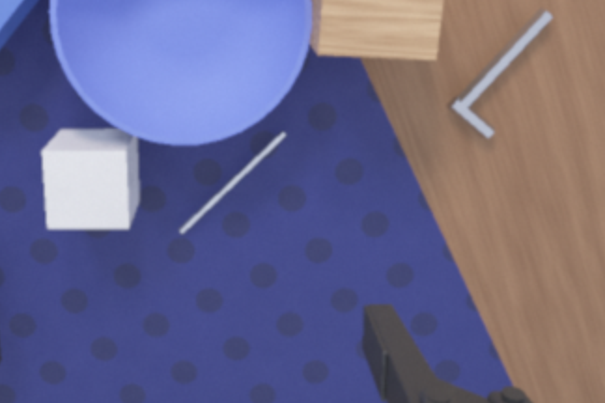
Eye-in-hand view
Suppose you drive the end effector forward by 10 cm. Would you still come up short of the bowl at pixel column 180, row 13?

yes

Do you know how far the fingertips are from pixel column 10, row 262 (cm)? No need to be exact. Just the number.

27

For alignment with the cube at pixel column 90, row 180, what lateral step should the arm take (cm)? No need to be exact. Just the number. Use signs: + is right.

-5

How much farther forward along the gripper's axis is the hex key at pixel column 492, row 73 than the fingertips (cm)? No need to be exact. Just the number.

21

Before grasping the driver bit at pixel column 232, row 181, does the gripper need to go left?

no

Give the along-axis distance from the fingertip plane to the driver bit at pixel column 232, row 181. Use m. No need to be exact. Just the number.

0.22

